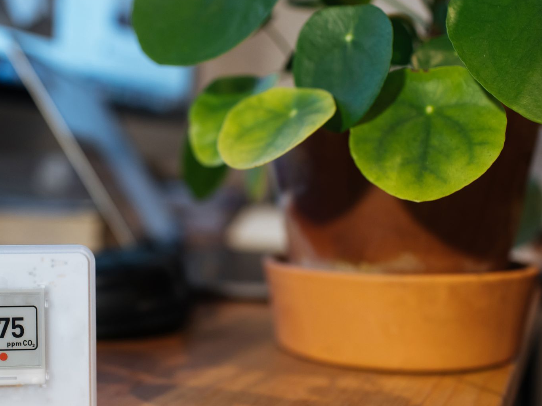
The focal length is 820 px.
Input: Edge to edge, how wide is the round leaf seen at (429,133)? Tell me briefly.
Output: 76 millimetres, roughly.
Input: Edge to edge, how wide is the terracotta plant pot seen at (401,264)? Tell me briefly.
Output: 147 millimetres, roughly.
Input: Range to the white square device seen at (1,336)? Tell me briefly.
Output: 366 millimetres.
